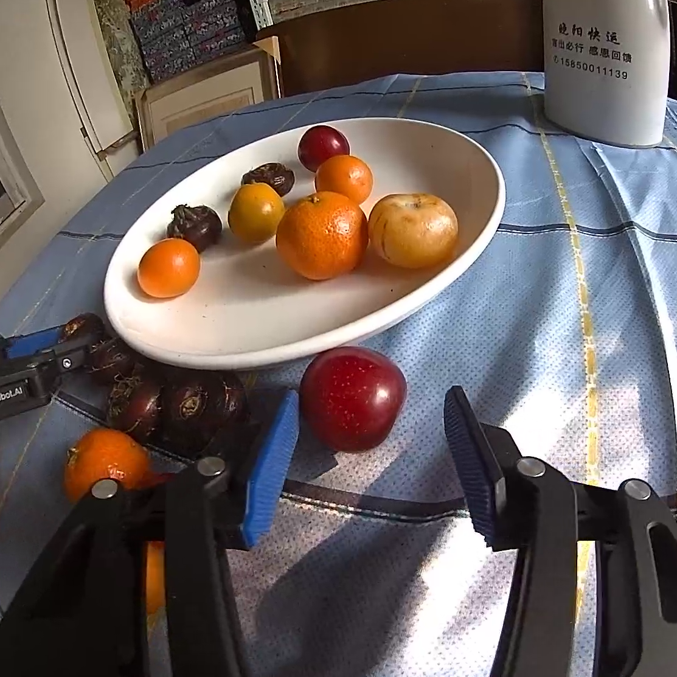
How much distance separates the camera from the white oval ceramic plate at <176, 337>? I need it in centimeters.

17.3

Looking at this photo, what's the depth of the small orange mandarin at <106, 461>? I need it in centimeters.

10.8

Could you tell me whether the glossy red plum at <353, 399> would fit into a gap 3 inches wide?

yes

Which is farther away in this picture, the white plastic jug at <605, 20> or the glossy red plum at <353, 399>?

white plastic jug

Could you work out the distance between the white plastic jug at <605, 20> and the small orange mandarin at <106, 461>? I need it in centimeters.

43.7

